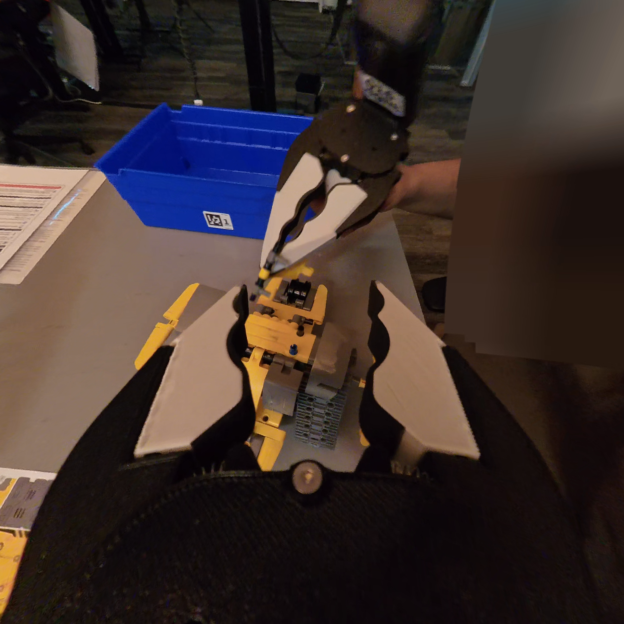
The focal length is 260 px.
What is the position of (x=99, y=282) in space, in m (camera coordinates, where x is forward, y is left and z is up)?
(0.364, 0.296, 0.041)

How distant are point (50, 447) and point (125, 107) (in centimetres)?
308.1

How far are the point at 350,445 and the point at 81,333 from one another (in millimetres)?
344

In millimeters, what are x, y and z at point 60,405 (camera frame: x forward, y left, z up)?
(275, 264, -98)

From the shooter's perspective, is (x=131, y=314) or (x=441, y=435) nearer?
(x=441, y=435)

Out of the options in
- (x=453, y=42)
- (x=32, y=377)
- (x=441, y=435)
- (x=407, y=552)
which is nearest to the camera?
(x=407, y=552)

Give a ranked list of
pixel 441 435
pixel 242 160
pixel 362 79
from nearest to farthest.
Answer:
1. pixel 441 435
2. pixel 362 79
3. pixel 242 160

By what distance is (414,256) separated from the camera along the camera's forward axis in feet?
4.803

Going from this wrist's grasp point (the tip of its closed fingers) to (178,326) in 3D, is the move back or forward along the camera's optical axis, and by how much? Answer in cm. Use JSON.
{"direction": "forward", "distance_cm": 4.1}

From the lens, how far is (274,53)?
322.3cm

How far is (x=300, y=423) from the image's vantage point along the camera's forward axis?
223mm

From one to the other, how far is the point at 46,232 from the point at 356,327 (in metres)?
0.502

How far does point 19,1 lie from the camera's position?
64.15 inches

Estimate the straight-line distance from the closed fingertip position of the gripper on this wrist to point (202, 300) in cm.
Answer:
9.7

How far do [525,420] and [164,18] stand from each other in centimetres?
572.9

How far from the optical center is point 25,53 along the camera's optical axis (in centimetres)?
141.6

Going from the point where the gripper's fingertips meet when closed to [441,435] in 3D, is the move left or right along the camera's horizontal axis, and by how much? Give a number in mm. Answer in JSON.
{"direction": "right", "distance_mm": 32}

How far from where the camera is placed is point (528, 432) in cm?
23.7

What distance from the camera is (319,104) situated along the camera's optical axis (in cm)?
247.6

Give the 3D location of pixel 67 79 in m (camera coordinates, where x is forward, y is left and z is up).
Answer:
(2.353, 2.198, 2.093)

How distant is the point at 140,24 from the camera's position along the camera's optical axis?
125.35 inches

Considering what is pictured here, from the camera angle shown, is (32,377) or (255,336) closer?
(255,336)

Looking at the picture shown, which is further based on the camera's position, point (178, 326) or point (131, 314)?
point (131, 314)

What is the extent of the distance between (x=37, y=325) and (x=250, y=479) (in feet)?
1.399

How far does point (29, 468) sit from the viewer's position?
9.59 inches

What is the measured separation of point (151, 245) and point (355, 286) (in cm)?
32.1

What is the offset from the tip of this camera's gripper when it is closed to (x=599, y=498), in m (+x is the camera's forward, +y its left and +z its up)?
(0.043, -0.215, -0.154)
